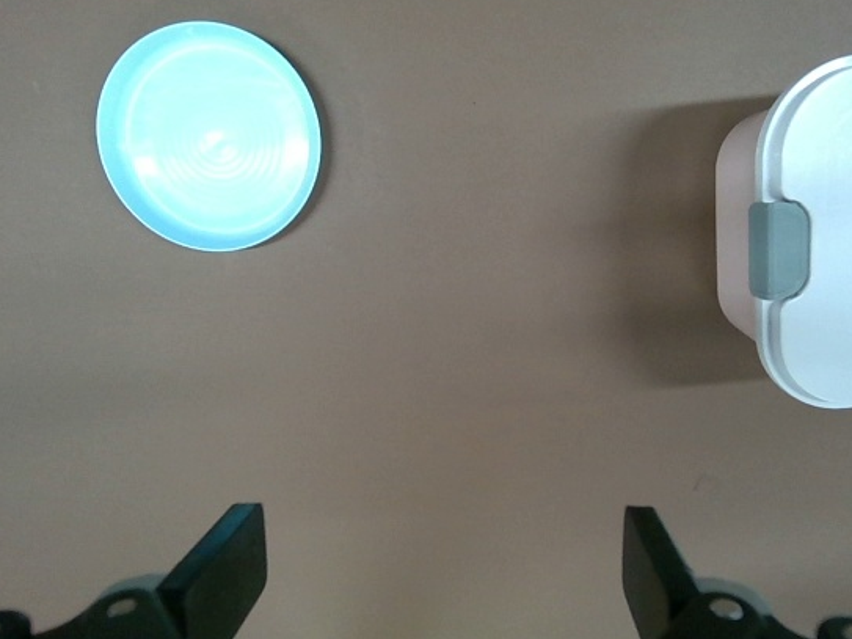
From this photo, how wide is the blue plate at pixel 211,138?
18.5 cm
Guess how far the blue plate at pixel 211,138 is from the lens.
51.5 cm
